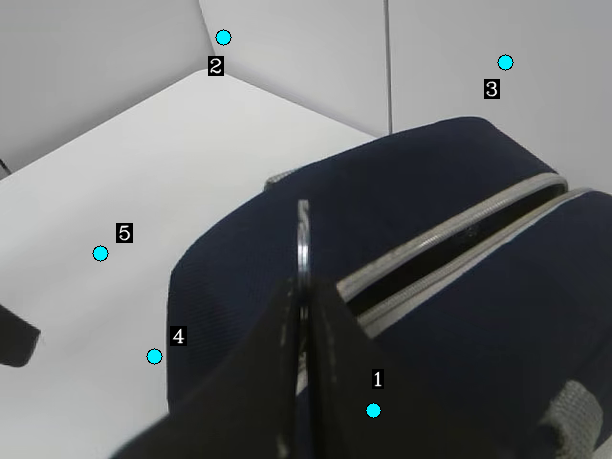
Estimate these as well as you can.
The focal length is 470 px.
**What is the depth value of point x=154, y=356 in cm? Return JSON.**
{"estimate_cm": 42}

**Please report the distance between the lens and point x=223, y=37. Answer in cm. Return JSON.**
{"estimate_cm": 83}

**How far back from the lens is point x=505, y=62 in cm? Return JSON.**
{"estimate_cm": 45}

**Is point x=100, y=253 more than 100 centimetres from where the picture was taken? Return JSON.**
{"estimate": false}

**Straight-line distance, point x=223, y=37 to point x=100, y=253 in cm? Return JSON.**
{"estimate_cm": 47}

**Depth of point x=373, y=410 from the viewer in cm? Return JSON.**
{"estimate_cm": 7}

